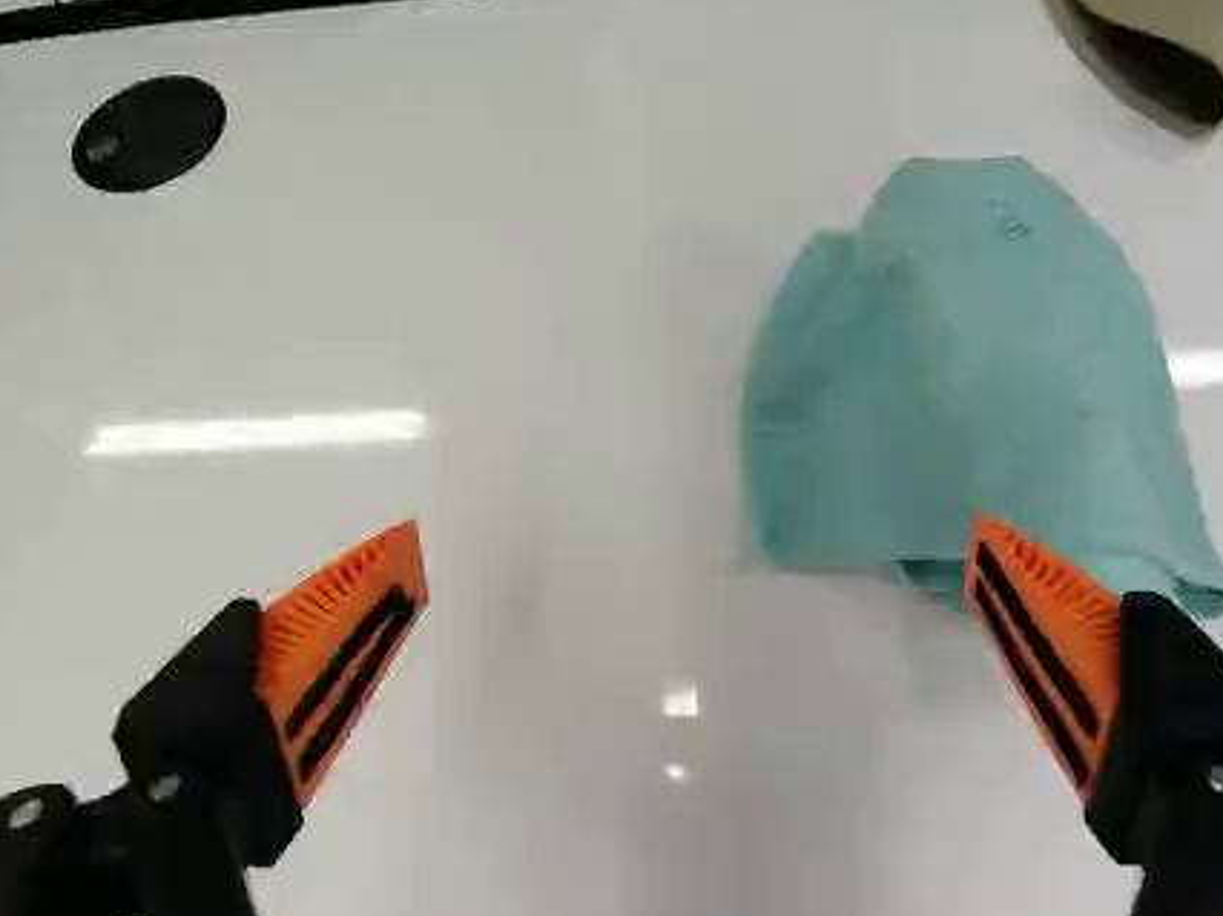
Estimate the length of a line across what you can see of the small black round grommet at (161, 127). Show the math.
Physical size ≈ 8.8 cm
Edge pixels: (74, 171), (221, 98)
Apparent size = √((221 - 74)² + (171 - 98)²) = 164 px
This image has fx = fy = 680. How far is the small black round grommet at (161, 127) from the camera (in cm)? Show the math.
Depth = focal length · physical size / apparent size = 680 · 8.8 / 164 = 36.5 cm
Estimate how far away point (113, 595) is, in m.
0.277
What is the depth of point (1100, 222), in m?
0.334
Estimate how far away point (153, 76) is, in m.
0.403
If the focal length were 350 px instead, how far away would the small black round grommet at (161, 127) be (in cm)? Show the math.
Depth = focal length · physical size / apparent size = 350 · 8.8 / 164 = 18.8 cm
